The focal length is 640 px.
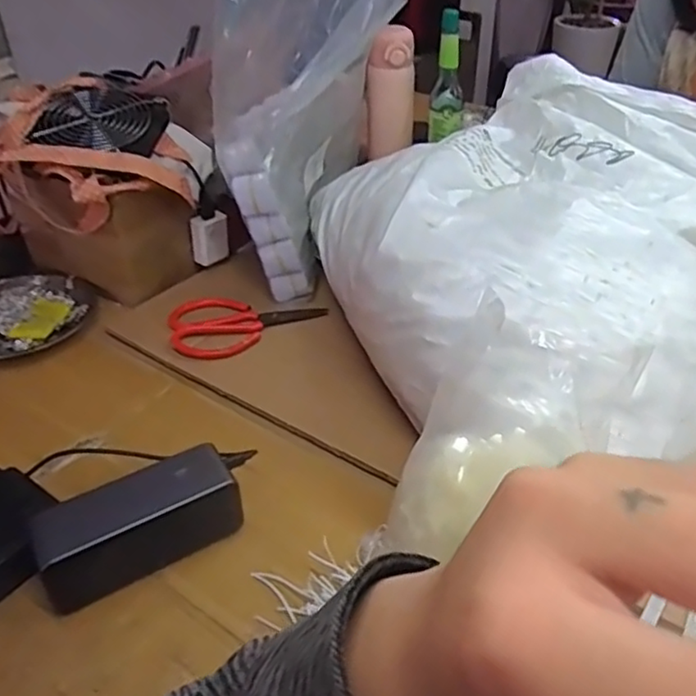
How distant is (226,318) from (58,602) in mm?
334

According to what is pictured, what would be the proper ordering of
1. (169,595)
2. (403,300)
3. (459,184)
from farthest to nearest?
1. (459,184)
2. (403,300)
3. (169,595)

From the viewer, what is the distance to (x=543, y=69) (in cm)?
70.6

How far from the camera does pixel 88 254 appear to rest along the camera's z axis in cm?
70.7

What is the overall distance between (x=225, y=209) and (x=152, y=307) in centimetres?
16.0

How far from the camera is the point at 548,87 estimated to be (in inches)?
27.42

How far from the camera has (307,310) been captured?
71.4cm

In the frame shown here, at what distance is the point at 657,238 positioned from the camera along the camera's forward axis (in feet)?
1.593

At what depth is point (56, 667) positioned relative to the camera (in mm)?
409

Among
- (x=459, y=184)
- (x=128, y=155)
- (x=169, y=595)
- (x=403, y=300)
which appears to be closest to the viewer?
(x=169, y=595)

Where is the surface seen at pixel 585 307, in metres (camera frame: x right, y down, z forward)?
(0.173, -0.029, 0.457)

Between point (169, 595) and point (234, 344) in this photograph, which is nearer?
point (169, 595)

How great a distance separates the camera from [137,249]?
0.700 metres

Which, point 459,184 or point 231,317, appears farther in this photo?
point 231,317

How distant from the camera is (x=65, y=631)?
1.406 feet

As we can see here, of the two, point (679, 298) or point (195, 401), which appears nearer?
point (679, 298)

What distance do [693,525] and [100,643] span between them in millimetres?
411

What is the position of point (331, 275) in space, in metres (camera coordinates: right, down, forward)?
(-0.016, -0.075, 0.660)

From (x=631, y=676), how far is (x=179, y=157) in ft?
2.280

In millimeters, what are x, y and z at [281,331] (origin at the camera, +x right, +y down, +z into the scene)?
(-68, -18, 668)

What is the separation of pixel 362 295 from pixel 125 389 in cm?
25.9

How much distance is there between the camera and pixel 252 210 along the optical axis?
26.04 inches

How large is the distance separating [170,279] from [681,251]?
1.782ft
